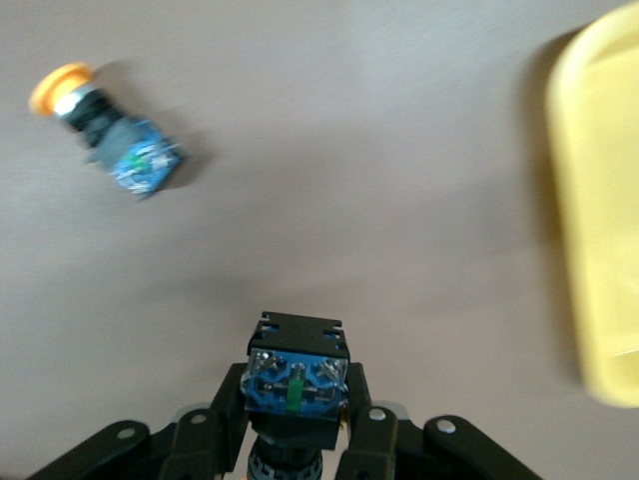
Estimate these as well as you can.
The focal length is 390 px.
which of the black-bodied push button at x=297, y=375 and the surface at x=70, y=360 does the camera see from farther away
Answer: the surface at x=70, y=360
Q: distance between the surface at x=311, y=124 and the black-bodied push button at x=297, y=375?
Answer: 16.5 centimetres
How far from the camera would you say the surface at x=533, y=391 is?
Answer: 30.7 centimetres
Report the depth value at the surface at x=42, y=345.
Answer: 29.9 centimetres
